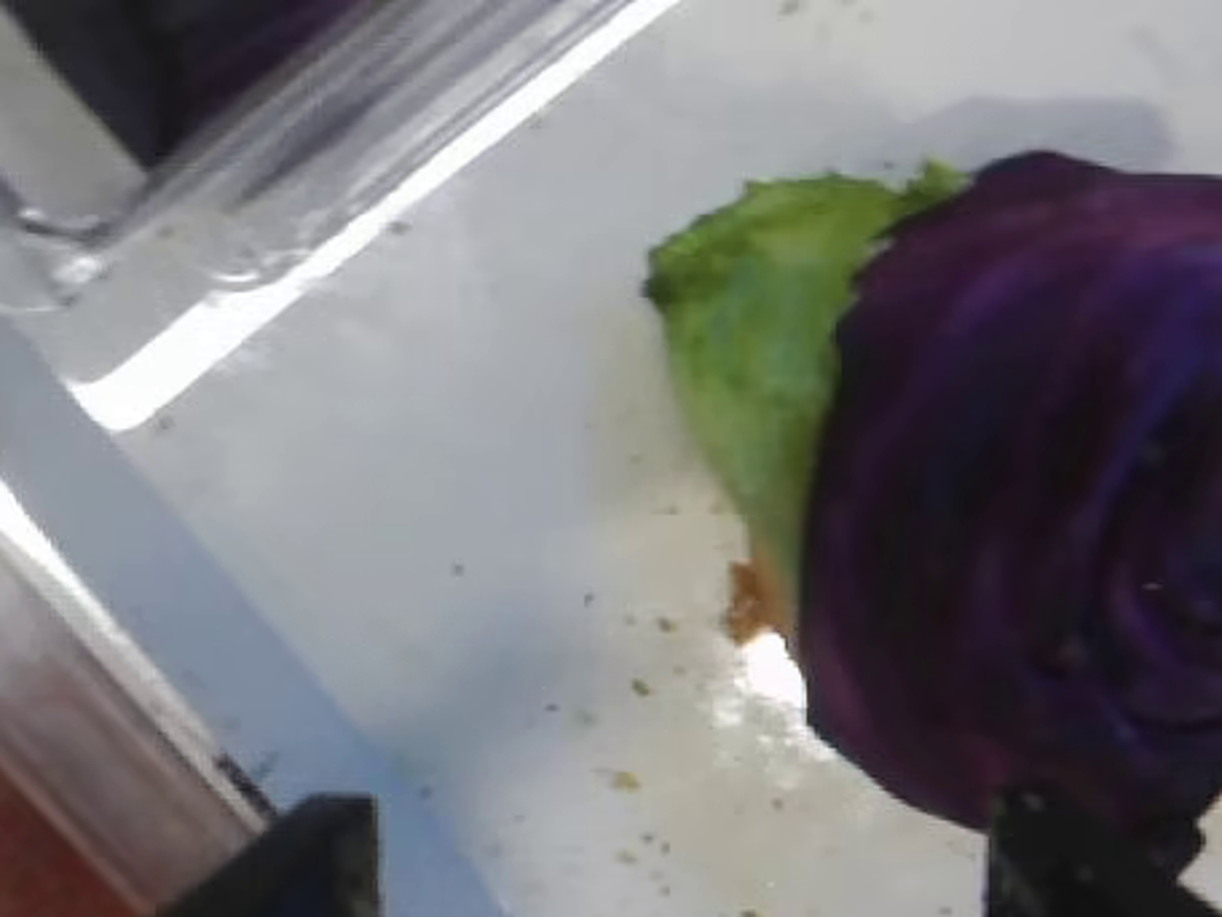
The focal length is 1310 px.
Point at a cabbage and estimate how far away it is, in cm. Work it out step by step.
Position in the image: (1065, 481)
Edges: (946, 171), (1204, 807)
Size in the image = √((1204 − 946)² + (807 − 171)²) = 686 px
Real size ≈ 9.1 cm
Depth = focal length × real size ÷ size in the image = 1310 × 9.1 ÷ 686 = 17.4 cm
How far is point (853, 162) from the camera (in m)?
0.199
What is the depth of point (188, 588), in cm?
20.6
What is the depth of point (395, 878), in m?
0.222
